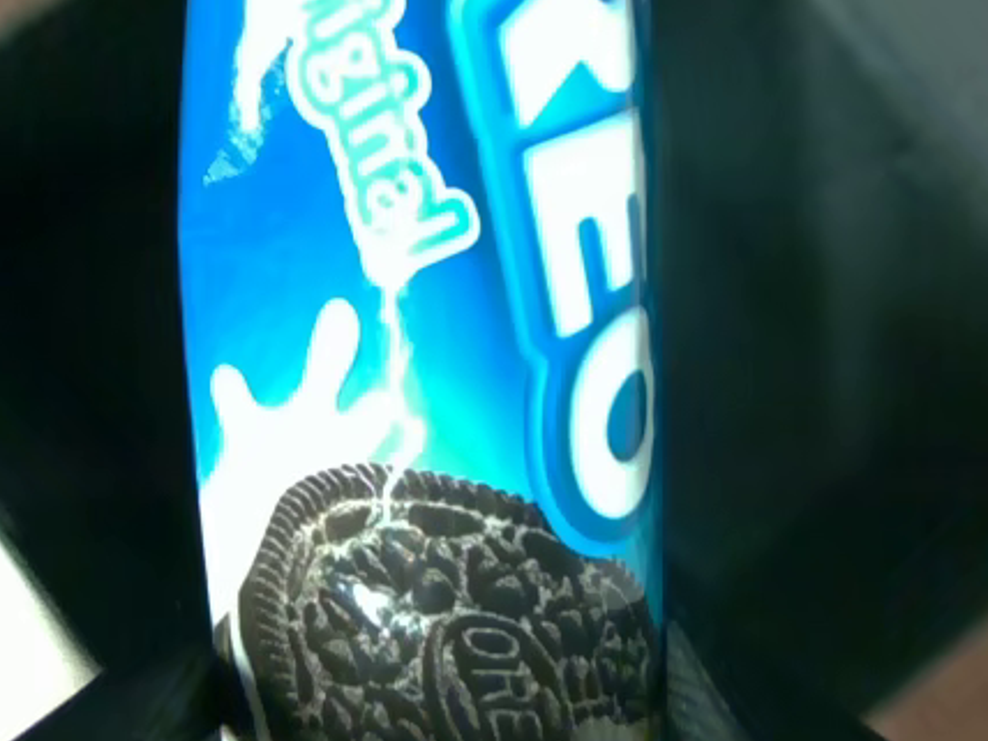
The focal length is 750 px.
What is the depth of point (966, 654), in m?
0.216
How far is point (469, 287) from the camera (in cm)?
5.9
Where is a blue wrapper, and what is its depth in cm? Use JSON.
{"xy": [412, 167], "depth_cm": 5.9}
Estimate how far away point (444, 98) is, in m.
0.059
